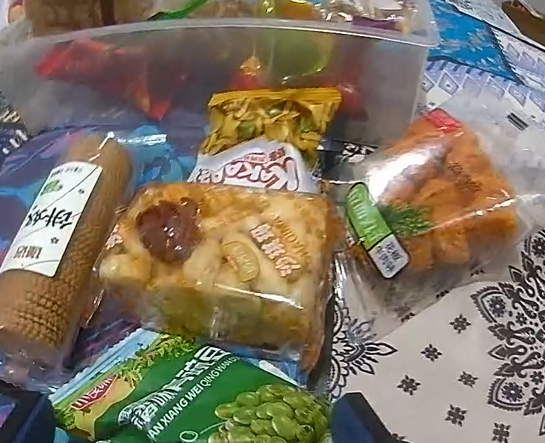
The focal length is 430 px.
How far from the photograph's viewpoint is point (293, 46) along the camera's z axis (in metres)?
0.19

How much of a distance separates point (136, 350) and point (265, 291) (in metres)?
0.05

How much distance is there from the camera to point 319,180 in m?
0.19

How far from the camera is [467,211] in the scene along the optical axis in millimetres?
140

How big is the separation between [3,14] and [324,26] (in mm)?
861

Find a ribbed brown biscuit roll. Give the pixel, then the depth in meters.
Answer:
(57, 248), 0.136 meters

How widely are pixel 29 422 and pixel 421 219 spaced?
135mm

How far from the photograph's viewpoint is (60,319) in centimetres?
12.6

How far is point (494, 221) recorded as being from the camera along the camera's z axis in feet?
0.45

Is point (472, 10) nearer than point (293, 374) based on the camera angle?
No

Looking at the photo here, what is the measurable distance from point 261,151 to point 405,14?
0.328 ft

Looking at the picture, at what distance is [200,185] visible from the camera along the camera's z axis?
0.15 metres

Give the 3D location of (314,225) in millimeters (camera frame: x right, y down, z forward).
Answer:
(13, 1, 138)

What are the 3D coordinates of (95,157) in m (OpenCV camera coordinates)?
(-0.075, -0.029, 0.174)

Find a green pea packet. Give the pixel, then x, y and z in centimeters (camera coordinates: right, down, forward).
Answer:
[202, 436], at (-1.7, 5.6, 10.2)

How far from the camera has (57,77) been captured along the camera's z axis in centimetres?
22.4

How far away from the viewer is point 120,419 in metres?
0.10

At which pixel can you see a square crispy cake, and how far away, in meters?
(216, 269), 0.126 meters

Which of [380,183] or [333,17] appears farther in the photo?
[333,17]

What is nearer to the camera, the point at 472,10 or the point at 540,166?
the point at 540,166

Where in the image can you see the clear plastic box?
(403, 67)
